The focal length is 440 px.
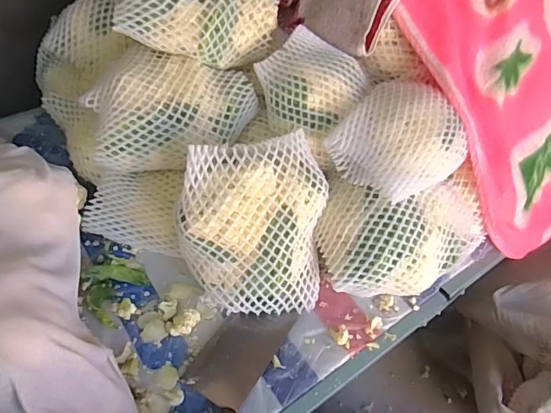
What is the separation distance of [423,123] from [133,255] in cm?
47.3

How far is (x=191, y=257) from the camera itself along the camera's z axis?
1.974ft

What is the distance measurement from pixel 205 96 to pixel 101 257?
0.288 metres

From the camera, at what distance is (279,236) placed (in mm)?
579

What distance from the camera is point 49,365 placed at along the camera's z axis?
401 mm

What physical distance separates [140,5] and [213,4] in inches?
3.87

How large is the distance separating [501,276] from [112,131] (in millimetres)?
892

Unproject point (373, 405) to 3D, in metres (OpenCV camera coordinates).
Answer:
(0.211, 0.426, 0.937)

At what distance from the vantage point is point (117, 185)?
0.661 meters

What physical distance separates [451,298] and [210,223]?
1.308ft

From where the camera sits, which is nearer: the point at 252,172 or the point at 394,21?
the point at 252,172

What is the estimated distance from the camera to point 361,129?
0.610m

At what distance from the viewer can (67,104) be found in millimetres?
719

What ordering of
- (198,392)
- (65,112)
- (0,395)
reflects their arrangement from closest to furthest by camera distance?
1. (0,395)
2. (198,392)
3. (65,112)

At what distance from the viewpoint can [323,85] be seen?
0.633m

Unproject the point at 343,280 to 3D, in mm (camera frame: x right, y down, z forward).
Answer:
(93, 100, 594)

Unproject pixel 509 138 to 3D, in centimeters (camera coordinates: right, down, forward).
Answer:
(37.8, -11.0, 70.3)

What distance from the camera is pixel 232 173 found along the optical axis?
0.567 m

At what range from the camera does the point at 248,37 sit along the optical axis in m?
0.663

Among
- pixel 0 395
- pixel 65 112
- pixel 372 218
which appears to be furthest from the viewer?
pixel 65 112

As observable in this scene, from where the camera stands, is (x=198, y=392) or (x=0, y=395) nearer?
(x=0, y=395)

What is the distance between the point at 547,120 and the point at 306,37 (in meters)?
0.430

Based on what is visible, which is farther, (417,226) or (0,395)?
(417,226)
